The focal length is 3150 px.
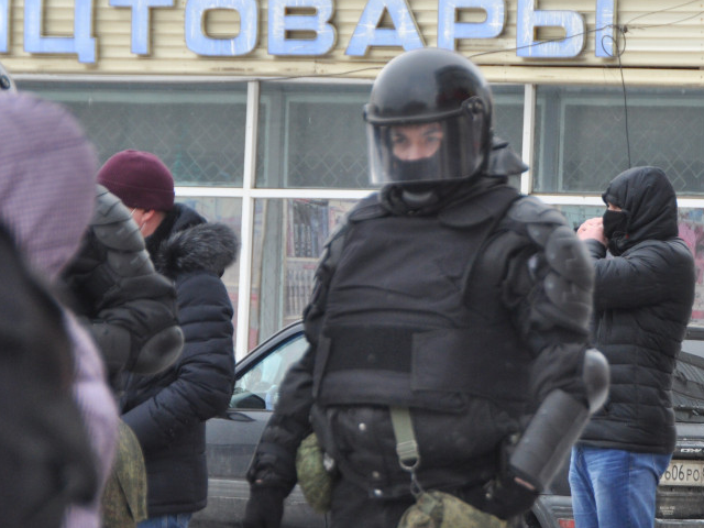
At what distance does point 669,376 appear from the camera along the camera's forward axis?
1199 cm

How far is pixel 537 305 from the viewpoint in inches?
309

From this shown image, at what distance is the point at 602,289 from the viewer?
38.5ft

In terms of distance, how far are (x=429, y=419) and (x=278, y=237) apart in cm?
2427

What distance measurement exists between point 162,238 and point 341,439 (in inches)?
88.4

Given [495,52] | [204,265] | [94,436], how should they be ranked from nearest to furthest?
[94,436] < [204,265] < [495,52]

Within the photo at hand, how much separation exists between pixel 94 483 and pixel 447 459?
206 inches

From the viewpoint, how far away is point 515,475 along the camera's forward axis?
759 cm

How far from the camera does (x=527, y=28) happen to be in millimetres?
29354

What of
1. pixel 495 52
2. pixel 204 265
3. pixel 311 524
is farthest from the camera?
pixel 495 52

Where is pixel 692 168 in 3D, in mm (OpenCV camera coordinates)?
(3186, -890, 29422)

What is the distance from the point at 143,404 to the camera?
9545 mm

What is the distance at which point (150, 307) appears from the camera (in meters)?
7.63

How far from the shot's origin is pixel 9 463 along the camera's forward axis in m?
2.26

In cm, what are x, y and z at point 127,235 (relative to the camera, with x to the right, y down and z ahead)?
(-54, -7, 758)

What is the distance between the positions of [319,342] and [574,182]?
21985mm

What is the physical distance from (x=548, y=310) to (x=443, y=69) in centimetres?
100

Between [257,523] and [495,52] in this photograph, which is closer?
[257,523]

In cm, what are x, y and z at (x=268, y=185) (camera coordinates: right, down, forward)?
(-84, -80, 3198)

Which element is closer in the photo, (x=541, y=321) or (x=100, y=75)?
(x=541, y=321)

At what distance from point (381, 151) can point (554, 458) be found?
4.13ft

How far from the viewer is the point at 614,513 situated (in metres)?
11.5

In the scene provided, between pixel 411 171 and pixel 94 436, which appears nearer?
pixel 94 436
